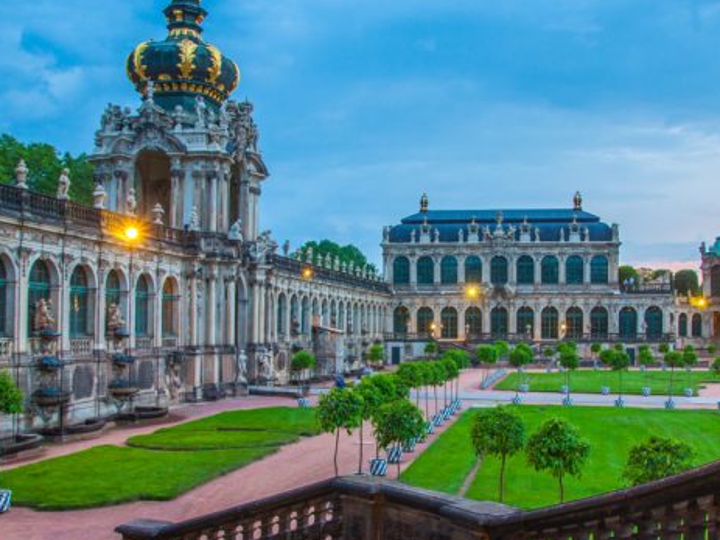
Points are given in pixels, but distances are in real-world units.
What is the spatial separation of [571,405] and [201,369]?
20.1 meters

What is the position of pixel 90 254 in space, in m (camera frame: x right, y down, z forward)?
(-11.31, -0.62, 33.95)

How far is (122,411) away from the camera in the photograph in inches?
1381

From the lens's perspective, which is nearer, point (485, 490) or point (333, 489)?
point (333, 489)

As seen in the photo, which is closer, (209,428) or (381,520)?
(381,520)

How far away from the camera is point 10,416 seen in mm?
28106

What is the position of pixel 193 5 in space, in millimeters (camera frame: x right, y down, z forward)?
(-10561, -16847, 51688)

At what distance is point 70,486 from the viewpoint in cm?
2027

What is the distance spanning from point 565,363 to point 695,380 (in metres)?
14.2

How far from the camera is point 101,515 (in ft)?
57.8

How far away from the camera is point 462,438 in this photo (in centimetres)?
2992

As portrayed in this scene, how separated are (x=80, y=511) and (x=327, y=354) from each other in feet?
142

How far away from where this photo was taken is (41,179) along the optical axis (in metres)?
64.8

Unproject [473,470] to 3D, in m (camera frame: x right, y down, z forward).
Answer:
(3.40, 6.02, 23.10)

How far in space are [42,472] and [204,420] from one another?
12076 millimetres

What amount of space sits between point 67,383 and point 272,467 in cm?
1230

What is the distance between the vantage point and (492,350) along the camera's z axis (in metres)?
69.7

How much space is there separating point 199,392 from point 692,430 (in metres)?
25.1

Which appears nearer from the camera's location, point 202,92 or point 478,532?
point 478,532

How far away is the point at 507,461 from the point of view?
24072 mm

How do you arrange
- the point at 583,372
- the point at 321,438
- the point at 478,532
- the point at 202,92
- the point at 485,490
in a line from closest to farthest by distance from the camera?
the point at 478,532 → the point at 485,490 → the point at 321,438 → the point at 202,92 → the point at 583,372

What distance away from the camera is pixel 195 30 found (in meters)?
51.7

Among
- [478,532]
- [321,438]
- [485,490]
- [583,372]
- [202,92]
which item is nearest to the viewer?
[478,532]
